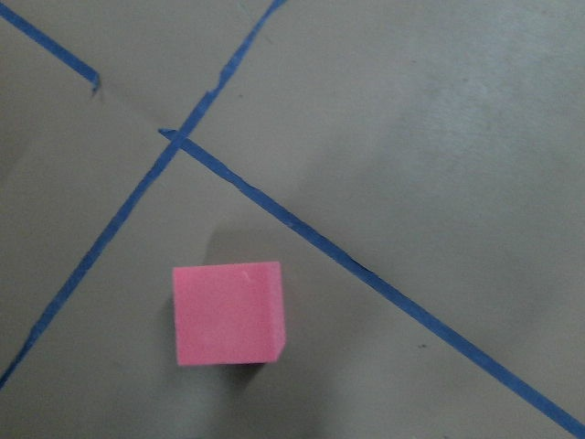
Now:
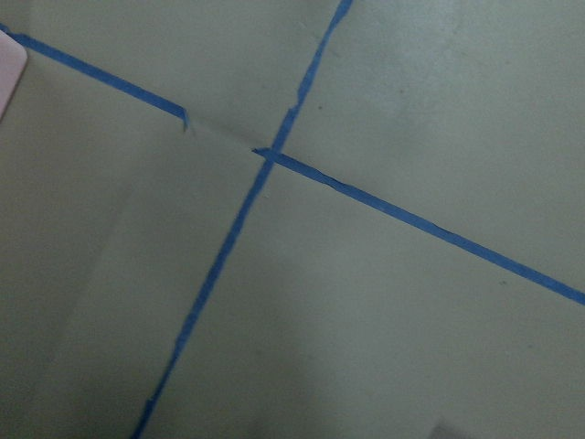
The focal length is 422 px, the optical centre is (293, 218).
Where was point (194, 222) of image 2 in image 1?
[79, 198]
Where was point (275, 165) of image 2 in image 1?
[179, 150]
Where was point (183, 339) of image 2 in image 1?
[39, 327]
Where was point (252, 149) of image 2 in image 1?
[159, 129]
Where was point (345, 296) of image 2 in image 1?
hidden
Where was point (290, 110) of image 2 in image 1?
[208, 93]
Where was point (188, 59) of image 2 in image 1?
[112, 23]
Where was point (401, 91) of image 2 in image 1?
[335, 93]
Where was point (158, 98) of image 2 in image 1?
[73, 58]
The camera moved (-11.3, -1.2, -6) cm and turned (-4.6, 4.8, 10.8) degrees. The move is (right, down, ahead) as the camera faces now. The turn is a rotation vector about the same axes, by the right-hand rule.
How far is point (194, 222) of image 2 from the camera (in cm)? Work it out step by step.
In image 1: (79, 198)
Lens distortion: small
With the camera's turn undone = (79, 198) rotated by (4.6, -4.8, -10.8) degrees = (29, 208)
Parallax in x = 29 - 194 = -165 px
Pixels from centre = 29 - 293 = -264 px
Depth = (focal length · move right - pixels from centre · move ahead) / parallax = (422 · (-11.3) - (-264) · (-6)) / (-165) = (-4768.6 - 1584) / (-165) = -6352.6 / (-165) = 38.5 cm
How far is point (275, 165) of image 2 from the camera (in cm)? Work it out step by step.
In image 1: (179, 150)
Lens distortion: small
With the camera's turn undone = (179, 150) rotated by (4.6, -4.8, -10.8) degrees = (124, 140)
Parallax in x = 124 - 275 = -151 px
Pixels from centre = 124 - 293 = -169 px
Depth = (focal length · move right - pixels from centre · move ahead) / parallax = (422 · (-11.3) - (-169) · (-6)) / (-151) = (-4768.6 - 1014) / (-151) = -5782.6 / (-151) = 38.3 cm
